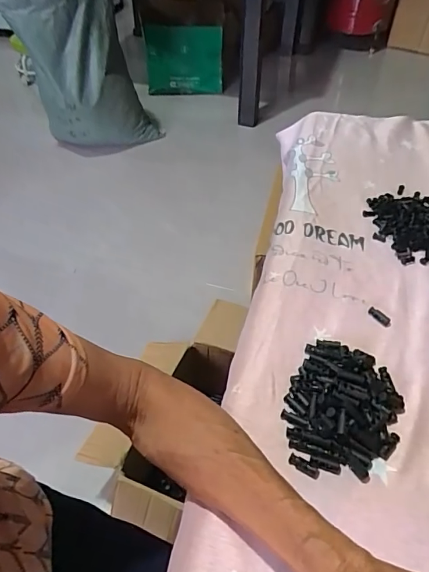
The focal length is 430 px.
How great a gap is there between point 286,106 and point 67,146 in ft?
3.189

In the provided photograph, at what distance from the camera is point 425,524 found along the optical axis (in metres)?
0.335

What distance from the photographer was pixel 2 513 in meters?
0.385

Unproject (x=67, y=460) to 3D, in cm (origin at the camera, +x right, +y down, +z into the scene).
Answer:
(-26.1, 30.9, 76.1)

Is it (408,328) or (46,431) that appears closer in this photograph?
(408,328)

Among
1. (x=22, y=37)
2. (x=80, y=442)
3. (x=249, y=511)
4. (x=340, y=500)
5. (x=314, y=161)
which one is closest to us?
(x=249, y=511)

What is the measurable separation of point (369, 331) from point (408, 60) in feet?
8.450

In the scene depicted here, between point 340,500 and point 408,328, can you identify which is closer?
point 340,500

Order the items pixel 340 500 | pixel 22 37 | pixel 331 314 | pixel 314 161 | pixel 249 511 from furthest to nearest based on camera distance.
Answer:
1. pixel 22 37
2. pixel 314 161
3. pixel 331 314
4. pixel 340 500
5. pixel 249 511

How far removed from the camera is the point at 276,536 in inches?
11.02

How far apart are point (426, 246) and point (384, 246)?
5.0 centimetres

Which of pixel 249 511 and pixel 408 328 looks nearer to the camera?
pixel 249 511

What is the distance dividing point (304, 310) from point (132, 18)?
2.169 m

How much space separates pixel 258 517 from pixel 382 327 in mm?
254

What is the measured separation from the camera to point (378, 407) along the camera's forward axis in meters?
0.386

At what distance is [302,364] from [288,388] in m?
0.030

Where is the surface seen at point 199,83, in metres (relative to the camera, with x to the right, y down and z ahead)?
(-0.062, -0.850, 1.822)

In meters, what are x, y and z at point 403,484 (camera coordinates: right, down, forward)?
(0.156, 0.164, 0.355)

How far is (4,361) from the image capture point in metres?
0.287

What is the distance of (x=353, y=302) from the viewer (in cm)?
48.7

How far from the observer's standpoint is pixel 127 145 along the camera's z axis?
63.63 inches

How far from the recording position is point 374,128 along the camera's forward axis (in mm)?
784

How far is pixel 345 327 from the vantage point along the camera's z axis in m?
0.464
